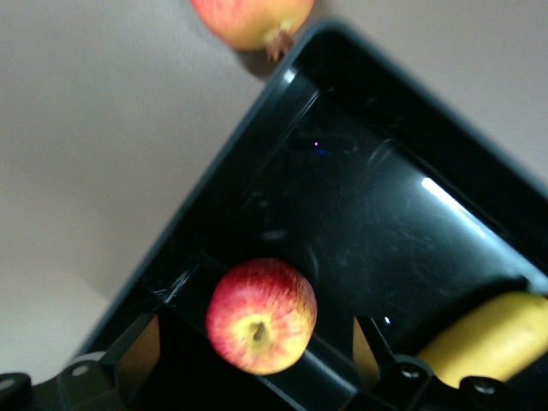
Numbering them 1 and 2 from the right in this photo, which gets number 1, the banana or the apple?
The banana
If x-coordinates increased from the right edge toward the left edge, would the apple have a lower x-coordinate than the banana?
No
